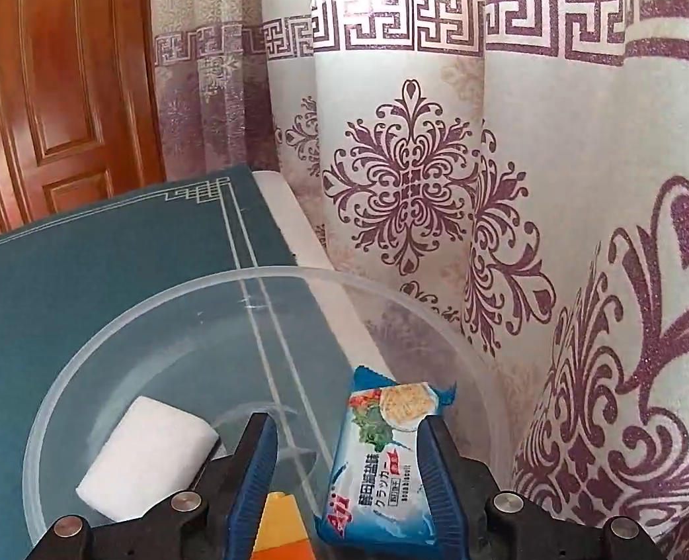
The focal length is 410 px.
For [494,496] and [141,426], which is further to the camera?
[141,426]

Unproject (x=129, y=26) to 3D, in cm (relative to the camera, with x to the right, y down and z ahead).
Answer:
(-50.5, -61.8, 73.6)

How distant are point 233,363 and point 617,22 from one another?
0.25 m

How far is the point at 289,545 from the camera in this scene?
0.378 ft

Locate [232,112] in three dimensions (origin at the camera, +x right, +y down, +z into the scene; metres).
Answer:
(-0.151, -0.231, 0.509)

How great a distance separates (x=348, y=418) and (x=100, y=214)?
433 mm

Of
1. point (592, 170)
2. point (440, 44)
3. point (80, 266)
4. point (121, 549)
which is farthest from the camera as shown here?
point (80, 266)

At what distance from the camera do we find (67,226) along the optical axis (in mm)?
424

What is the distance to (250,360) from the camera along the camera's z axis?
23.6cm

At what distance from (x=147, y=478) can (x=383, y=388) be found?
114mm

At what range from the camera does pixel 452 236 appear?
12.26 inches

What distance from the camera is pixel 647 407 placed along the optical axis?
61mm

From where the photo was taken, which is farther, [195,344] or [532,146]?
[195,344]

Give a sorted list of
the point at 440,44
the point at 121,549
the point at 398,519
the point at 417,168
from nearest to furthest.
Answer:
the point at 121,549
the point at 398,519
the point at 440,44
the point at 417,168

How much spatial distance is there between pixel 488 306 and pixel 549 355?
0.05 meters

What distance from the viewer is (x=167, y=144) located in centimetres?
54.6

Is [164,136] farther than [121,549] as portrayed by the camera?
Yes

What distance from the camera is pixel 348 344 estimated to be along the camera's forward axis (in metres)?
0.25

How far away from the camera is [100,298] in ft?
0.97

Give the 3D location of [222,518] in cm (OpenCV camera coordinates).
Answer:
(-2.5, 4.7, 6.8)

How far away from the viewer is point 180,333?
23.7cm

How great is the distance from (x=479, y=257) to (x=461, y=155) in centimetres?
11.9

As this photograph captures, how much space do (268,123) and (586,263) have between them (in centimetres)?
50.8
